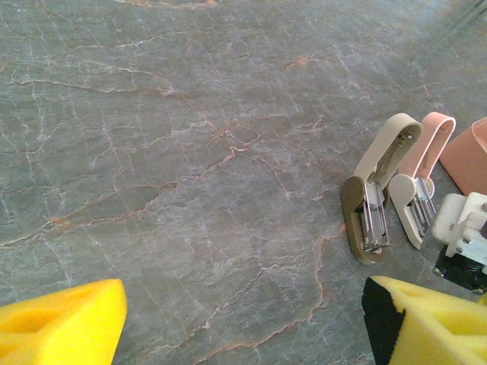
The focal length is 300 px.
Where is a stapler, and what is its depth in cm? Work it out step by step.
Position in the image: (364, 194)
Endpoints: (354, 254), (394, 115)
Size in the image = sqrt((394 - 354)**2 + (254 - 115)**2) = 145 px
True size ~ 10.5 cm
Depth = focal length * true size / size in the image = 300 * 10.5 / 145 = 21.7 cm
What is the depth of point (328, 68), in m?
0.327
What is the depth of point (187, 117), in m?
0.225
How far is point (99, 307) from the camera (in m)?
0.079
